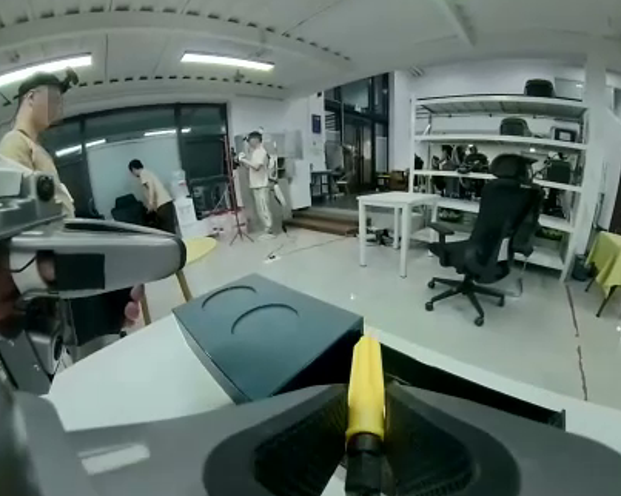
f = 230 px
[INFO] the office chair @ 481,247 compared to the surface at 526,124, nearer: office chair @ 481,247
[INFO] the surface at 566,171 depth (m): 1.45
[INFO] the surface at 324,345 distance to camera (m): 0.23
[INFO] the surface at 253,142 distance from viewpoint (m): 4.17
